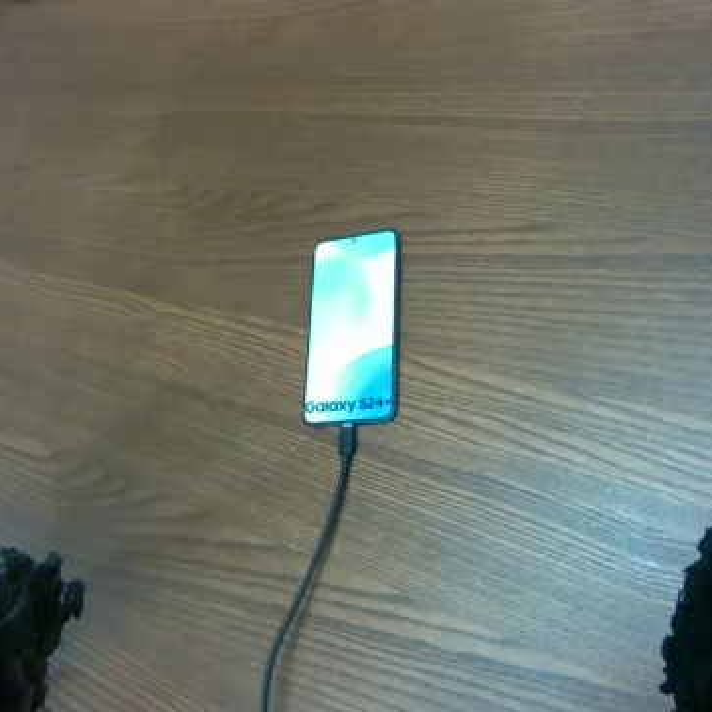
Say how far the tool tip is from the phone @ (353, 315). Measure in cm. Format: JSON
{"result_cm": 42.0}

